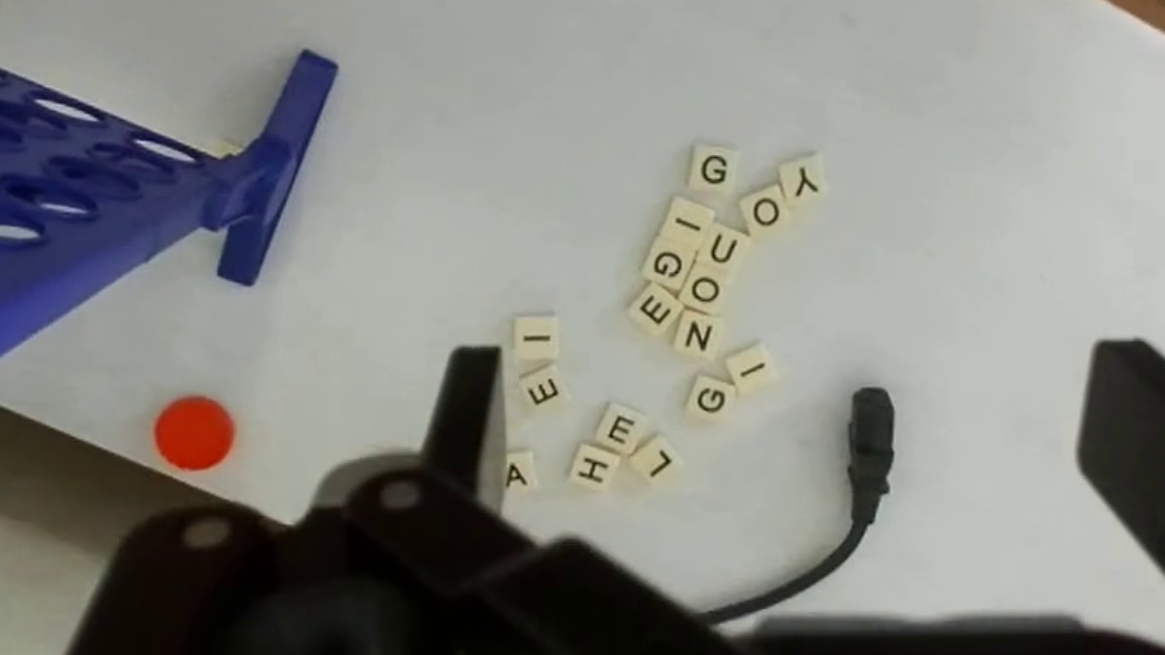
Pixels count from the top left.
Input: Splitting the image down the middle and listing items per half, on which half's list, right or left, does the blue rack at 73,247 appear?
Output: Left.
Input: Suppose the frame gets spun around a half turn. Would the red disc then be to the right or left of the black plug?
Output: Right.
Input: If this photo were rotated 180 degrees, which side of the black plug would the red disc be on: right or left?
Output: Right.
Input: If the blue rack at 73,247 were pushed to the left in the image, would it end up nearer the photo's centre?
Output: No.
